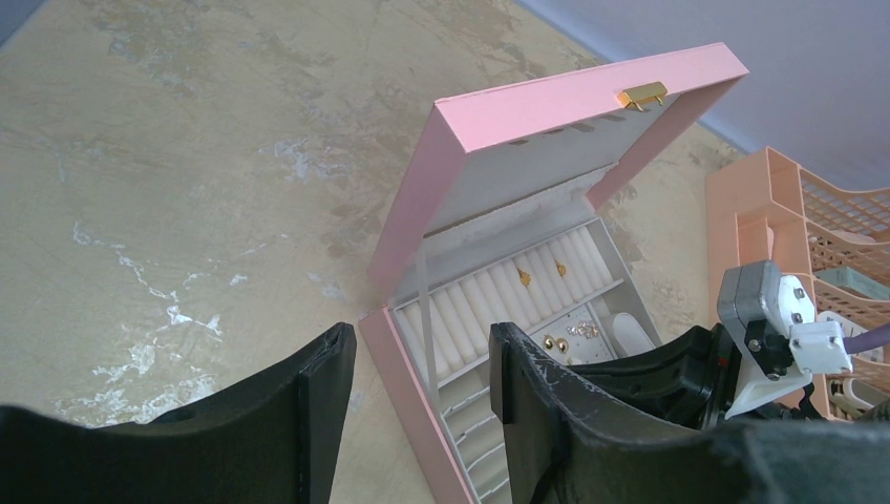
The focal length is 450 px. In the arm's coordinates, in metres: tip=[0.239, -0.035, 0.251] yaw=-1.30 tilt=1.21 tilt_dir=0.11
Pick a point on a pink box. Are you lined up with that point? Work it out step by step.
Pink box: at (495, 251)
Going straight down, the gripper lands at: (318, 382)
Error right in the picture ~ 0.118 m
Error up in the picture ~ 0.101 m
Picture right, in the arm's axes = (cos(yaw), sin(yaw)) = (cos(-1.30), sin(-1.30)) = (0.267, -0.964)
Picture up, in the arm's axes = (-sin(yaw), cos(yaw)) = (0.964, 0.267)
Move = error right * picture right + error up * picture up = 0.118 * (0.267, -0.964) + 0.101 * (0.964, 0.267) = (0.129, -0.087) m
New position = tip + move = (0.239, -0.035) + (0.129, -0.087) = (0.368, -0.122) m
Distance to move = sqrt(0.129**2 + (-0.087)**2) = 0.156 m
Lined up (within 0.02 m)? 0.156 >= 0.02, so no
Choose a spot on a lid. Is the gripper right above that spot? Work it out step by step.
Lid: at (514, 137)
Going straight down, the gripper lands at: (318, 382)
Error right in the picture ~ 0.035 m
Error up in the picture ~ 0.083 m
Picture right, in the arm's axes = (cos(yaw), sin(yaw)) = (cos(-1.30), sin(-1.30)) = (0.267, -0.964)
Picture up, in the arm's axes = (-sin(yaw), cos(yaw)) = (0.964, 0.267)
Move = error right * picture right + error up * picture up = 0.035 * (0.267, -0.964) + 0.083 * (0.964, 0.267) = (0.089, -0.012) m
New position = tip + move = (0.239, -0.035) + (0.089, -0.012) = (0.328, -0.047) m
Distance to move = sqrt(0.089**2 + (-0.012)**2) = 0.090 m
Lined up (within 0.02 m)? 0.090 >= 0.02, so no
